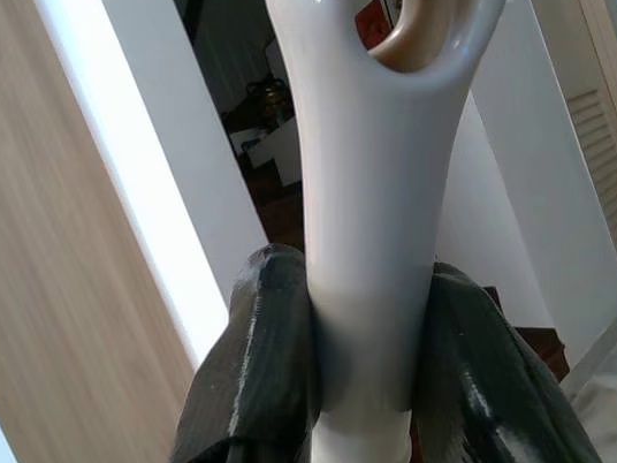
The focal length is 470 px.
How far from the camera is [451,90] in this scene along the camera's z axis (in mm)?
65

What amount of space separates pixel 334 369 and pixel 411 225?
0.029 m

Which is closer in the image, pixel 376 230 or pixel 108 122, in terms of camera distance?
pixel 376 230

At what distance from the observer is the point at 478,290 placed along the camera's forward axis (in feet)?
0.261

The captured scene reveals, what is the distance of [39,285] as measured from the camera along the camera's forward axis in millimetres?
1112

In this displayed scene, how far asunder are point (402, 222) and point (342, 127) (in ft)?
0.051

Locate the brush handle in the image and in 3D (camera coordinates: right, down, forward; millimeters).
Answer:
(385, 197), at (10, -5, 63)

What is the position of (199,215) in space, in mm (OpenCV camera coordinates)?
(-214, -31, 928)

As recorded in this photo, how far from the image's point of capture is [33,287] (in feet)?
3.624

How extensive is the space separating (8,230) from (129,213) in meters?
0.261

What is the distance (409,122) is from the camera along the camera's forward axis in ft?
0.192

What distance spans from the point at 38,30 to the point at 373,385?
139.7 cm

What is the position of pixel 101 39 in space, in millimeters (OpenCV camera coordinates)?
(-406, -378, 937)

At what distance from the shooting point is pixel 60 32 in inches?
44.03

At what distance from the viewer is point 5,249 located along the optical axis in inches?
42.71

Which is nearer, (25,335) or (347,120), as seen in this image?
(347,120)

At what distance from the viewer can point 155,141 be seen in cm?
91.6
